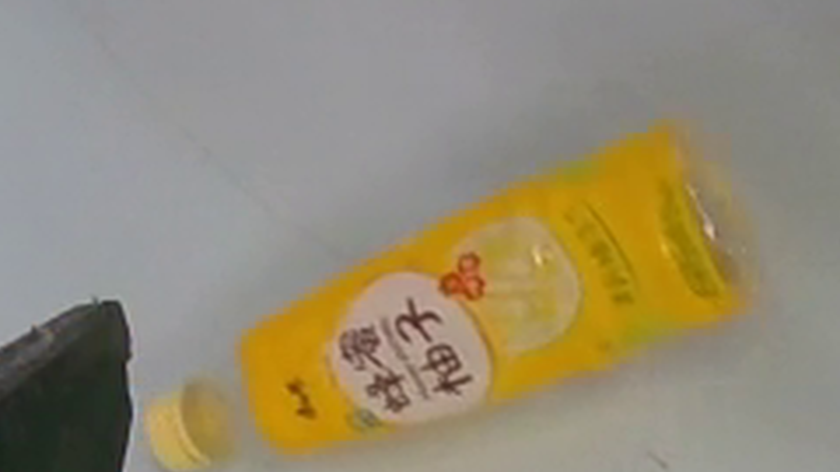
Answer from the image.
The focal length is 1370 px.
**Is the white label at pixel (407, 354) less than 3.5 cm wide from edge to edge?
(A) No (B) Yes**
(A)

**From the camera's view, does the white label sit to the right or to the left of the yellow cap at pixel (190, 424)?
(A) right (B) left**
(A)

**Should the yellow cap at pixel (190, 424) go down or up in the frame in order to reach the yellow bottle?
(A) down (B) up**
(B)

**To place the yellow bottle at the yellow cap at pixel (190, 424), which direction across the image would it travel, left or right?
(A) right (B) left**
(B)

